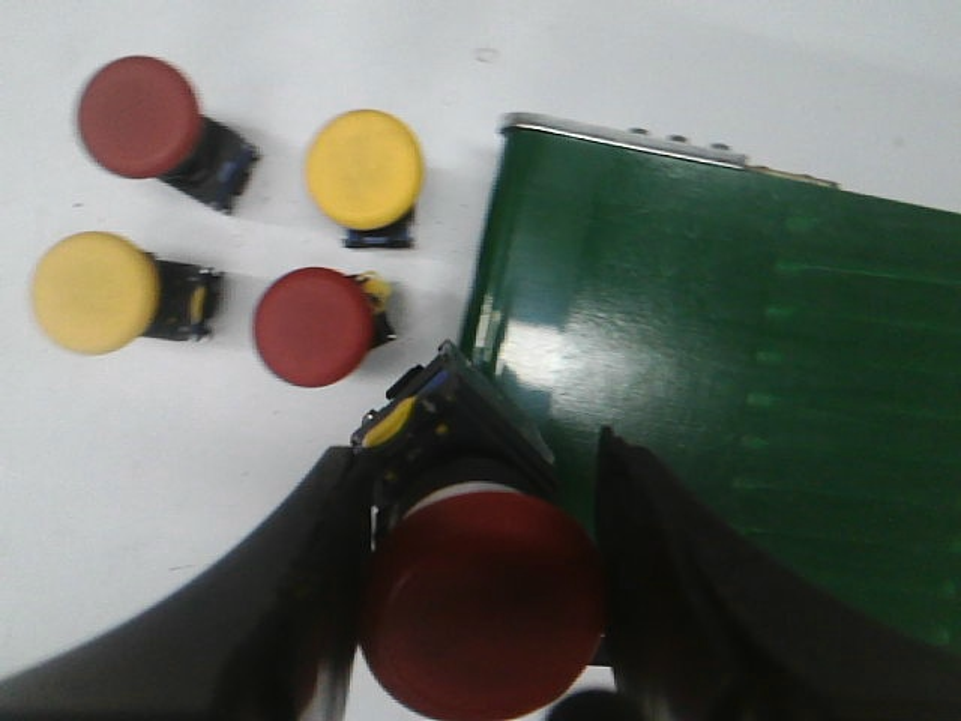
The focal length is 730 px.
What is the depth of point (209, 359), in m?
0.304
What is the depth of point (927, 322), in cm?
24.6
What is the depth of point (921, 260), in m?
0.246
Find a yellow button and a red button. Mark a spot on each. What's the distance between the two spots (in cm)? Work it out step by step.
Yellow button: at (365, 161), depth: about 23.4 cm
Red button: at (138, 116), depth: about 23.1 cm
Difference in the image plane: about 7.1 cm
Depth difference = 23.4 - 23.1 = 0.3 cm
Total distance = sqrt(difference in the image plane^2 + depth difference^2) = sqrt(7.1^2 + 0.3^2) = 7.1 cm
